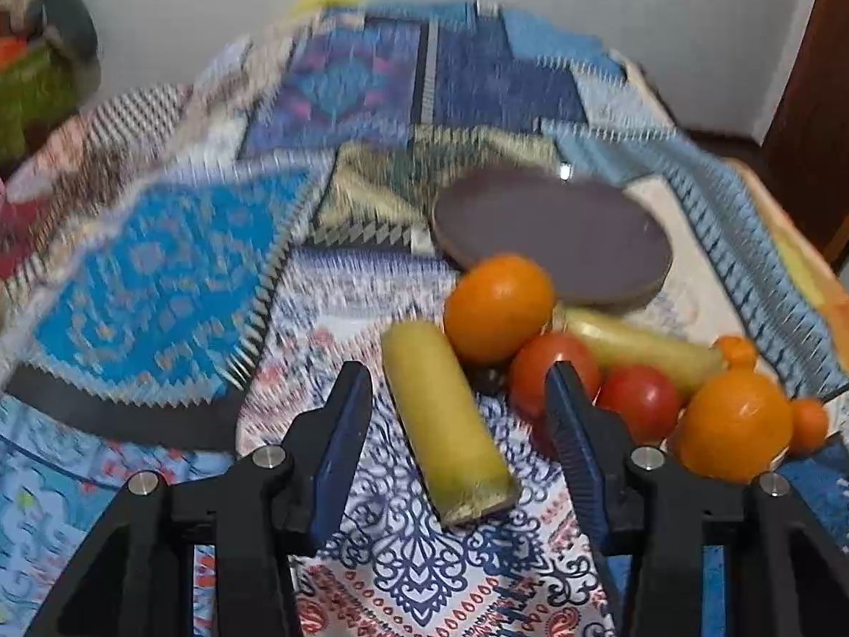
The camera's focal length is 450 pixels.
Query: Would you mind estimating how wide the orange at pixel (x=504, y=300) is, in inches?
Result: I'd put it at 2.4 inches.
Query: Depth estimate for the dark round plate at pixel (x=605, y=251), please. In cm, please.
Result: 33.8 centimeters.
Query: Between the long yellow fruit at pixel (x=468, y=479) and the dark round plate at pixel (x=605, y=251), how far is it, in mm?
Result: Somewhere around 228 millimeters.
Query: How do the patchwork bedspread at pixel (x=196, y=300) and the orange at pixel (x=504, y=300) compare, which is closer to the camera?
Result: The orange, by the look of it.
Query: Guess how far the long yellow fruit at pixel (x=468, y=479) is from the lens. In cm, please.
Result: It's about 16.2 centimeters away.
